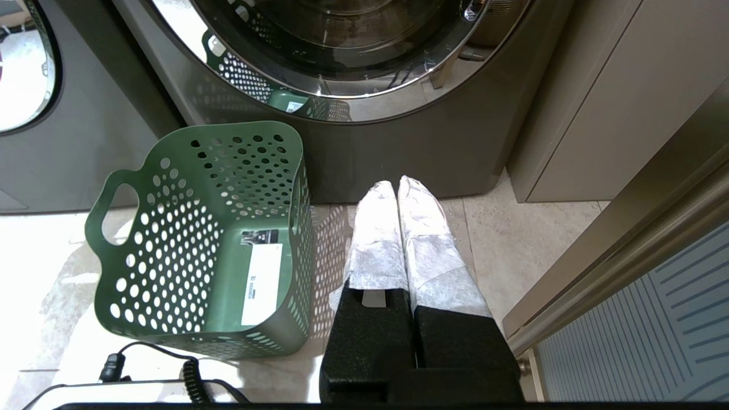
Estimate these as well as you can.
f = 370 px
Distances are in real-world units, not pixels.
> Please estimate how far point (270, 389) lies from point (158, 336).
roughly 27.8 centimeters
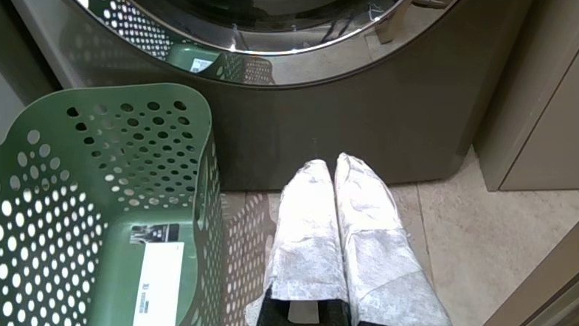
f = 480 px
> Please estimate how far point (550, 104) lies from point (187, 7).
roughly 53.4 centimeters
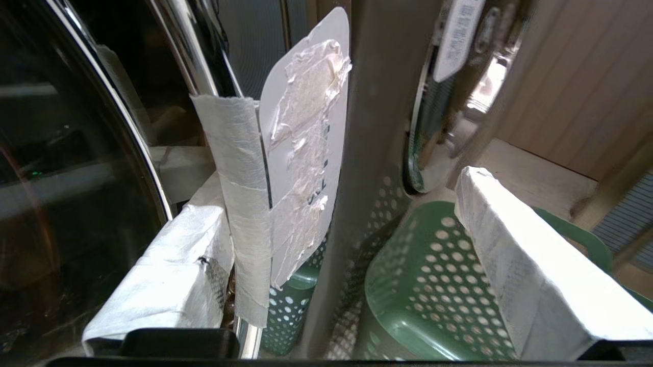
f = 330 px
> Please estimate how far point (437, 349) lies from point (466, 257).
roughly 19.0 centimeters
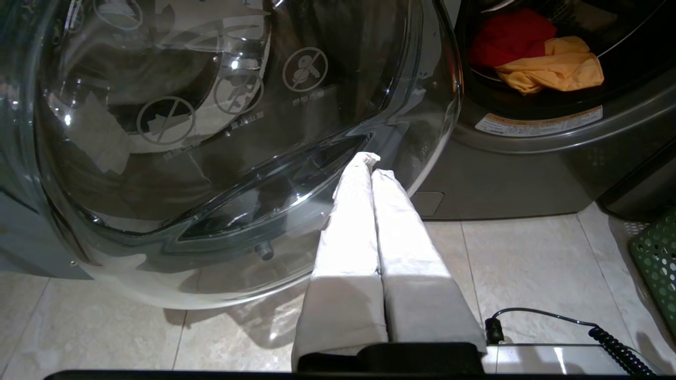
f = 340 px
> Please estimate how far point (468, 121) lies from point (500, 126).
roughly 6.9 centimeters
